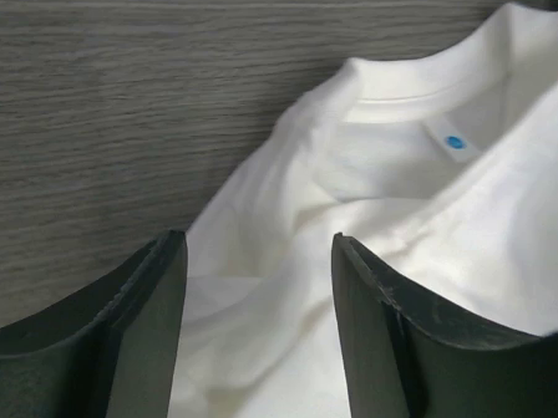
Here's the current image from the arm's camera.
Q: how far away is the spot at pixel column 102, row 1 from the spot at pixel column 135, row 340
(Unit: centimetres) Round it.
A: roughly 13cm
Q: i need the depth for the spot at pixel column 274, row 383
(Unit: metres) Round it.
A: Somewhere near 0.17m.
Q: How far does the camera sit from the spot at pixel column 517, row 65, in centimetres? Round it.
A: The spot at pixel column 517, row 65 sits about 25cm away.
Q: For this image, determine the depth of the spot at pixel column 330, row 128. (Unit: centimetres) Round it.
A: That's 18cm.
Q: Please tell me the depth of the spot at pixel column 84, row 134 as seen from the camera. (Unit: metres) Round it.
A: It's roughly 0.17m from the lens.
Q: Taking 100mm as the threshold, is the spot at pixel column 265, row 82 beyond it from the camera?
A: yes
